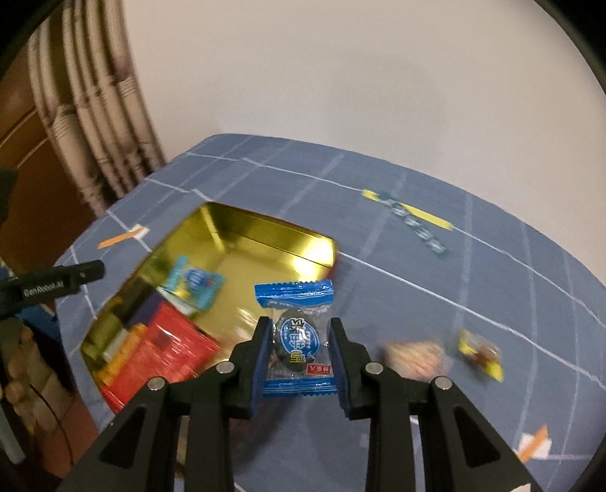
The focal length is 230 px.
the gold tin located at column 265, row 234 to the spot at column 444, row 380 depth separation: 7.5 inches.
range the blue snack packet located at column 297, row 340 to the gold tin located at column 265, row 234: 6.6 inches.
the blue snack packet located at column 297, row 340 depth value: 4.1 inches.
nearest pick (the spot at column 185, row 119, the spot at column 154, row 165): The spot at column 185, row 119.
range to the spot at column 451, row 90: 8.8 inches.
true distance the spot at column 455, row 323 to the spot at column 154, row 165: 46.2 inches.
